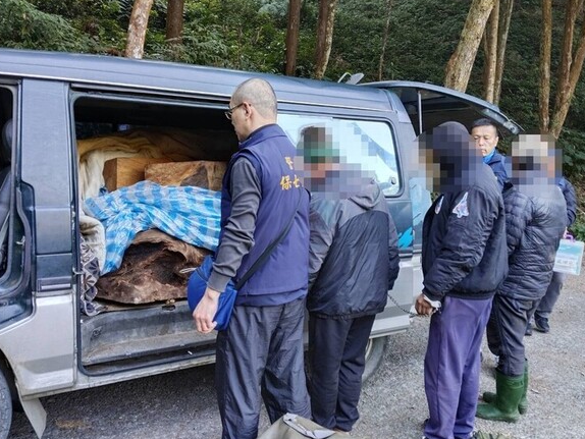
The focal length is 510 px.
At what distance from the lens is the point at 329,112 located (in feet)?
11.4

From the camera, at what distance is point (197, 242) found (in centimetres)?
354

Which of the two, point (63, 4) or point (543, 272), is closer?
point (543, 272)

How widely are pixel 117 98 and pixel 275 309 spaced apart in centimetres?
141

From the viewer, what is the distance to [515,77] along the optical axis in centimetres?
1423

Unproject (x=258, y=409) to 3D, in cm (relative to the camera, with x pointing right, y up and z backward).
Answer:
(-16, -92, -246)

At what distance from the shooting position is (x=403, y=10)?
17.3m

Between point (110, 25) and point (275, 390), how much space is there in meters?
11.1

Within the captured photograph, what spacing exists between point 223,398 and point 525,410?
97.2 inches

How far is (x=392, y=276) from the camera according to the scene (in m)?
3.08

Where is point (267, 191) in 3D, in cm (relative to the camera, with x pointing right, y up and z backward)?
(-11, 12, -229)

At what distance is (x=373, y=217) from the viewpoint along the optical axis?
285 cm

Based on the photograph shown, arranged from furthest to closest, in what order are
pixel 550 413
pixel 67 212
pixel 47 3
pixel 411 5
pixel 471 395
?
1. pixel 411 5
2. pixel 47 3
3. pixel 550 413
4. pixel 471 395
5. pixel 67 212

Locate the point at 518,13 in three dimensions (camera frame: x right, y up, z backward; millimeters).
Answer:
(7372, 6727, -16634)

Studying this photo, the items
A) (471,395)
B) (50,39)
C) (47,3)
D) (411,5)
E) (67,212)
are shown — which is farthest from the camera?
(411,5)

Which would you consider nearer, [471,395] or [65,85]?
[65,85]

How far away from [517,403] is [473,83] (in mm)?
11955

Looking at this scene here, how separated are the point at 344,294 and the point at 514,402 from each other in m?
1.72

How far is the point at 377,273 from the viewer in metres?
2.89

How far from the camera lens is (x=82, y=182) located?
3.92 metres

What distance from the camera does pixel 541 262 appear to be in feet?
11.4

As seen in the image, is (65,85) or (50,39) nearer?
(65,85)

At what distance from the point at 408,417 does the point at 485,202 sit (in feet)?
5.64
